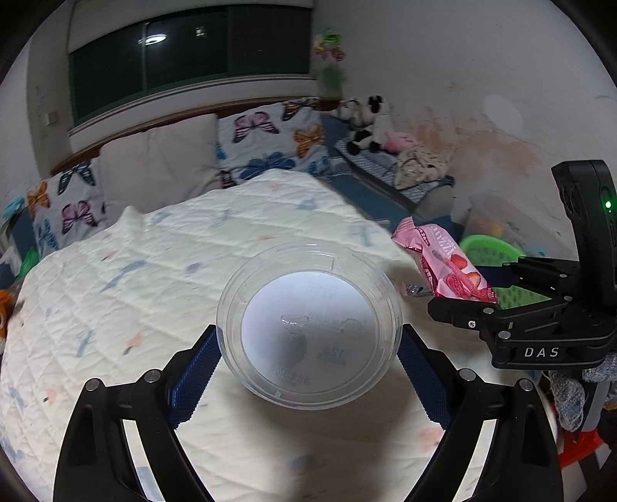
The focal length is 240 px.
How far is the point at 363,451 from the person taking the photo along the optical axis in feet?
0.48

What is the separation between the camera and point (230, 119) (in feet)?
2.93

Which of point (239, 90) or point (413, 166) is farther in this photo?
point (239, 90)

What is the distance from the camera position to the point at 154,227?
372 millimetres

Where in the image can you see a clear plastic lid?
(309,324)

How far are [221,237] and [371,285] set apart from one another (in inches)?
11.16

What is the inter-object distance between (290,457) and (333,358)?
11.5 cm

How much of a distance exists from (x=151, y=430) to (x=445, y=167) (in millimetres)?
1208

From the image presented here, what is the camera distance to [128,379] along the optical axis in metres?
0.17

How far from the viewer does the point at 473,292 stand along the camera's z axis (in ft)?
0.51

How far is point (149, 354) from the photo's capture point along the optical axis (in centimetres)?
20.0

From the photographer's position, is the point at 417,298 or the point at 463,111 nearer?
the point at 417,298

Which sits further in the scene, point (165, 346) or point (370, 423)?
point (165, 346)

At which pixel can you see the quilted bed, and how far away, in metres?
(154,270), 0.293 metres

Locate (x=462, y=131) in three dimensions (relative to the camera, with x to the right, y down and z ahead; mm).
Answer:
(704, -594, 787)

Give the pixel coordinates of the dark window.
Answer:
[185,61]

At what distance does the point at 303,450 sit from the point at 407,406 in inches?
3.90

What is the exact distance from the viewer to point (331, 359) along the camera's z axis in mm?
113

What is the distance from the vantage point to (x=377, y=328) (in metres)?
0.12

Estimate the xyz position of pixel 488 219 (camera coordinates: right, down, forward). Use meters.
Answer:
(0.566, -0.136, 0.579)
